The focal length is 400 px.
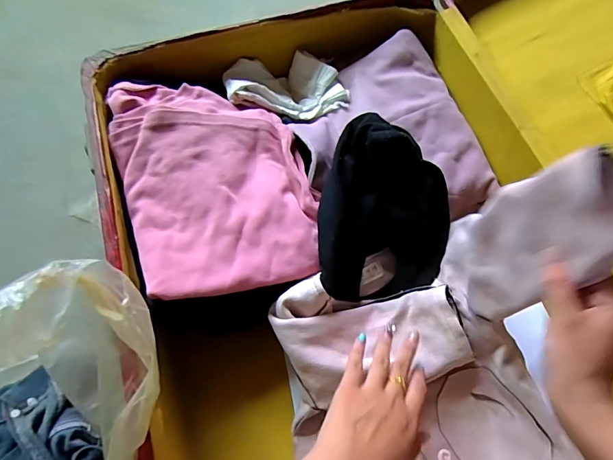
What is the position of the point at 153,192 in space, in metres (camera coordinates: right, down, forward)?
(-0.171, -0.042, 0.460)

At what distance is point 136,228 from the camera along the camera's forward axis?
1.459ft

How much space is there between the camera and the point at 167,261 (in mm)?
419

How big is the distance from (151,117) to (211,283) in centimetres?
21.3

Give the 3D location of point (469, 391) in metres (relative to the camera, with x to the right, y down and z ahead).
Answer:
(0.189, 0.187, 0.447)

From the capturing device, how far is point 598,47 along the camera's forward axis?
54.9cm

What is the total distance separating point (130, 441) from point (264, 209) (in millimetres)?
252

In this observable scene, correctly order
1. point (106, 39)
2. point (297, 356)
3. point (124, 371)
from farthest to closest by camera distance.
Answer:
1. point (106, 39)
2. point (297, 356)
3. point (124, 371)

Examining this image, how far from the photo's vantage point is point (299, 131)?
51.2 cm

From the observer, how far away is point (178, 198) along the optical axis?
0.455m

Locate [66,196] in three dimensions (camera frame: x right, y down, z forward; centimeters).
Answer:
(-35.9, -5.1, 62.1)

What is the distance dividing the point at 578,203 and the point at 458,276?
19.3 cm

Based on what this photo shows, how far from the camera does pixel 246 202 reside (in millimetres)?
468

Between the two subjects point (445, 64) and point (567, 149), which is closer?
point (567, 149)

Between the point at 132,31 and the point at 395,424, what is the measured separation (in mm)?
736

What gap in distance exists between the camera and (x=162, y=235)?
1.435 ft

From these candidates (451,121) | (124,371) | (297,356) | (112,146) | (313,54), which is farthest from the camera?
(313,54)

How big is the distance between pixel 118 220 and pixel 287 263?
18.5 cm

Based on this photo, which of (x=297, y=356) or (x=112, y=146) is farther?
(x=112, y=146)

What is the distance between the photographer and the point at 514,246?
1.139ft

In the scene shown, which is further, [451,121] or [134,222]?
[451,121]

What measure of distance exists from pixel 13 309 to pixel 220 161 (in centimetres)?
26.0

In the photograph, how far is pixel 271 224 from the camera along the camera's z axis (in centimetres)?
45.5
